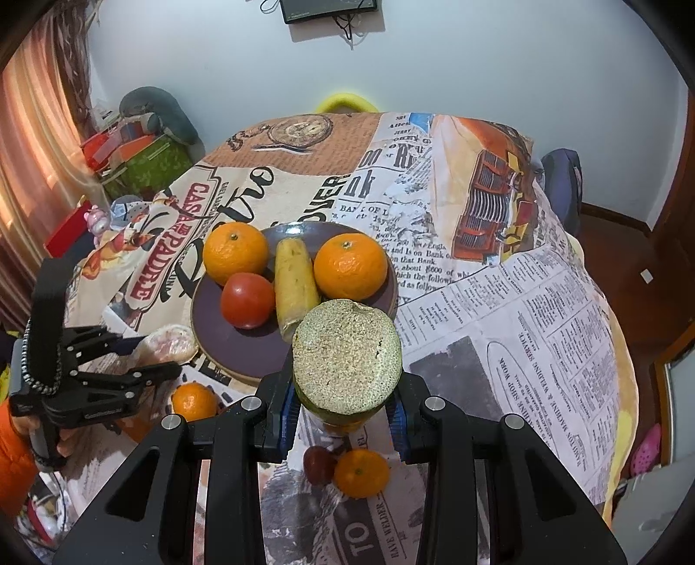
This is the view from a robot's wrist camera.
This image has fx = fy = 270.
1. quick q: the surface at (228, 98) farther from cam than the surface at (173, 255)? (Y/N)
Y
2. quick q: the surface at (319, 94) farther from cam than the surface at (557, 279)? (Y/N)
Y
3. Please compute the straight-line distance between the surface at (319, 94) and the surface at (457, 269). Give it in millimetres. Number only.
1198
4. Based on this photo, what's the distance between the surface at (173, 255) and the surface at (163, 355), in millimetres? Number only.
179
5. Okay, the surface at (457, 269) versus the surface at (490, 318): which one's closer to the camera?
surface at (490, 318)
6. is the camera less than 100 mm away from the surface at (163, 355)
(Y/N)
N
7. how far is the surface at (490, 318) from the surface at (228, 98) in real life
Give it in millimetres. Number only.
1521
